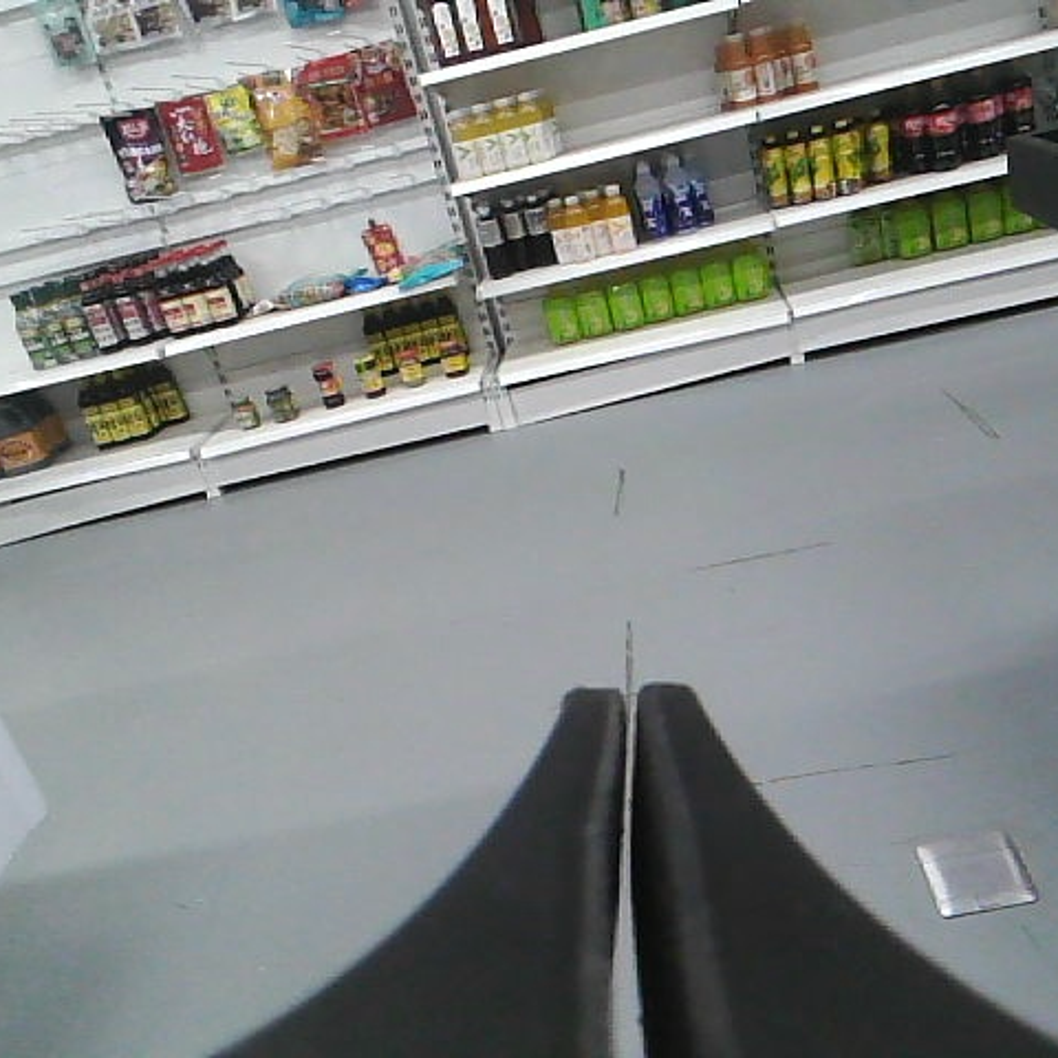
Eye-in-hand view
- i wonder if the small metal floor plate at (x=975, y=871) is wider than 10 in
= No
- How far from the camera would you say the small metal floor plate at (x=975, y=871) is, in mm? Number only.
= 1330
